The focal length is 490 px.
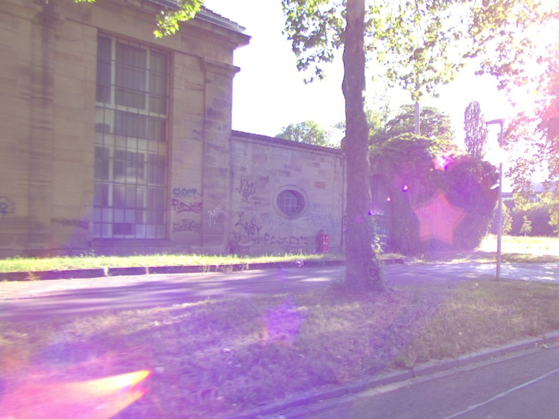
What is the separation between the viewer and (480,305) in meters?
8.41

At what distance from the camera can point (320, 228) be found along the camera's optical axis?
69.9ft

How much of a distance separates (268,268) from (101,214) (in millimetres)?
5547

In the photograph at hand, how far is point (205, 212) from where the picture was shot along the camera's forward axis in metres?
17.7

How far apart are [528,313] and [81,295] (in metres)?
8.24

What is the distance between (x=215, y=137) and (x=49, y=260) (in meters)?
7.35

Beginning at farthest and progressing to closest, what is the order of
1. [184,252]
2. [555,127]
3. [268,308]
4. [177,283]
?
[555,127] > [184,252] > [177,283] > [268,308]

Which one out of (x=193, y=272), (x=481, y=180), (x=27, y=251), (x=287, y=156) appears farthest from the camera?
(x=481, y=180)

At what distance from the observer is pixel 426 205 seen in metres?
25.2

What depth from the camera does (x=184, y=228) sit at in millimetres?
17286

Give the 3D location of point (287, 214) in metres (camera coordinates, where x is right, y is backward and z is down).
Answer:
(0.35, -20.15, 0.21)

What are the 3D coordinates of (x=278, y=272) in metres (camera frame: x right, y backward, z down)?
(0.01, -14.25, 1.76)

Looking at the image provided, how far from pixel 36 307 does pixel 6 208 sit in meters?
6.69

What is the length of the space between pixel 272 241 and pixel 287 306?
473 inches

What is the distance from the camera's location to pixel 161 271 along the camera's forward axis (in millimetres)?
13003

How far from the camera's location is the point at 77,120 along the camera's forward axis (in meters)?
15.3

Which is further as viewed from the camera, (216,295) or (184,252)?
(184,252)

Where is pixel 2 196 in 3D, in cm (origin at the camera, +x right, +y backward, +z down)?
(-731, -1388, -29)

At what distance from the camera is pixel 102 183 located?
16.0 m

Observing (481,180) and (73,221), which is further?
(481,180)

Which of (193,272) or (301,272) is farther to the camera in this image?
(301,272)

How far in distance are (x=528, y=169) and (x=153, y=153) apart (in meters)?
25.8

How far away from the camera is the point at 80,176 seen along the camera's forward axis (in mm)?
15352
